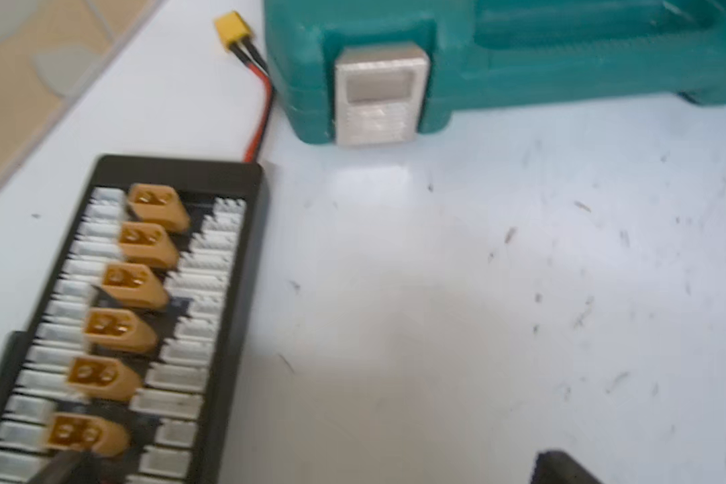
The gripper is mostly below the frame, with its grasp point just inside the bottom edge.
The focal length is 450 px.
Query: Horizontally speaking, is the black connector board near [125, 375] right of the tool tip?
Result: No
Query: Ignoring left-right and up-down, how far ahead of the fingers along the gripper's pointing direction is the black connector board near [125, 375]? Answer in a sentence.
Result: In the gripper's forward direction, the gap from the tips to the black connector board near [125, 375] measures 3.5 centimetres.
